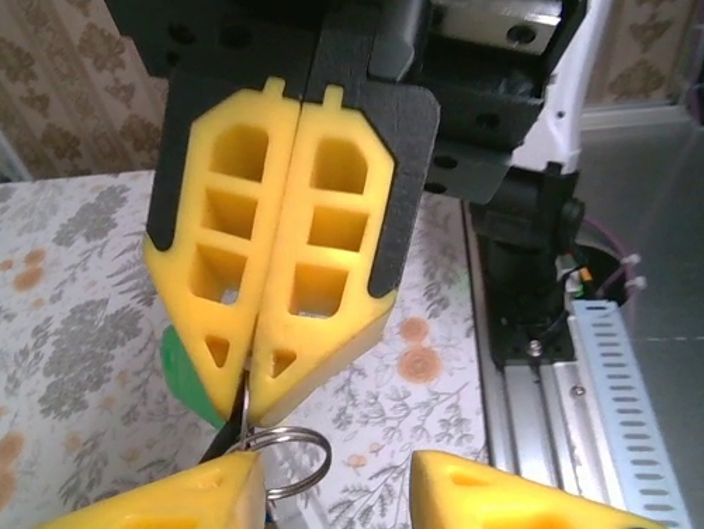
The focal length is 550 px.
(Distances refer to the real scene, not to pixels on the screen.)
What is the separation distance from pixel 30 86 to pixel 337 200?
0.86m

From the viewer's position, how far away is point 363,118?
0.10 meters

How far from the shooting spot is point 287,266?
0.340 ft

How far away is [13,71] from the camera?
2.522 feet

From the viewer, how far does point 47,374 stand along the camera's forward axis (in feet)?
1.81

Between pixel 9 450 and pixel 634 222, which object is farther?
pixel 634 222

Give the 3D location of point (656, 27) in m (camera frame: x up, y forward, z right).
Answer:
(0.286, 0.680, 0.368)

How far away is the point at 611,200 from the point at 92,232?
642 millimetres

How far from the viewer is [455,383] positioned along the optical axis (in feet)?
1.60

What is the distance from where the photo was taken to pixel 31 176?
90.3 cm

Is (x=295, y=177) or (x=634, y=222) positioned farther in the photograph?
(x=634, y=222)

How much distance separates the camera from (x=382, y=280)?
0.338 ft

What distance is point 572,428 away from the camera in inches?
17.46

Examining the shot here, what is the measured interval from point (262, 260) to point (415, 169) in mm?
33

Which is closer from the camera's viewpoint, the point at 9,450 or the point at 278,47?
the point at 278,47

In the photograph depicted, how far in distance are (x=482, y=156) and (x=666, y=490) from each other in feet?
1.23

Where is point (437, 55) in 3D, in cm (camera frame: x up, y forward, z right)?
(4.8, 12.9, 2.0)

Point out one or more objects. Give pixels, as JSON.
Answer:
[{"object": "green-headed key", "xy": [184, 370]}, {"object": "keyring", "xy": [321, 449]}]
